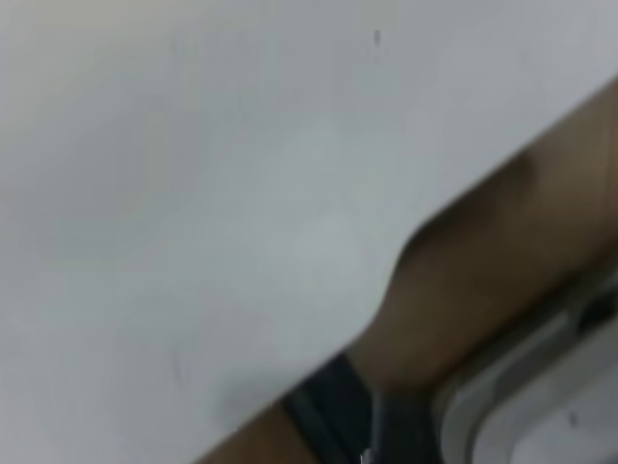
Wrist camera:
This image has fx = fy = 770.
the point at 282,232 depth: 39.3 cm
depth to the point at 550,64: 40.7 cm
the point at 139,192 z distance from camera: 39.5 cm
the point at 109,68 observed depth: 40.4 cm
